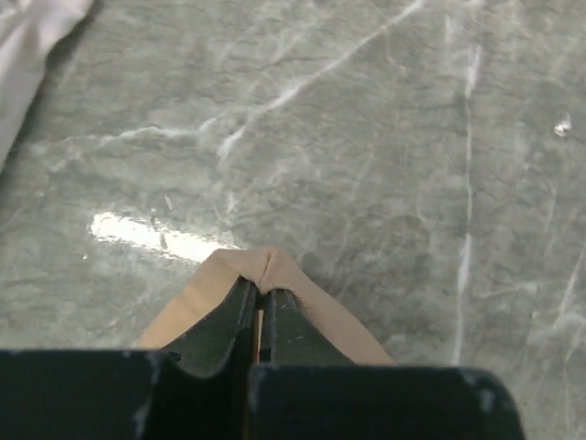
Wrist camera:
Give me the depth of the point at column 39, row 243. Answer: 215mm
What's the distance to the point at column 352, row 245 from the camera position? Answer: 228mm
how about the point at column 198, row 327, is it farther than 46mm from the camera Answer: Yes
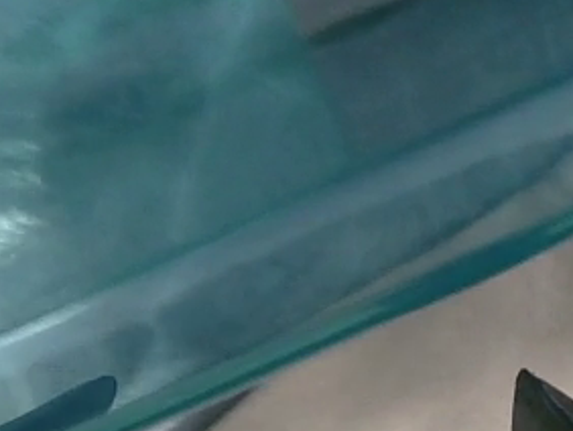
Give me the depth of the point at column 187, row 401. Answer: 160mm
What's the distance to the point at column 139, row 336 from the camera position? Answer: 154mm
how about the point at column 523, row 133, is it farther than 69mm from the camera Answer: Yes
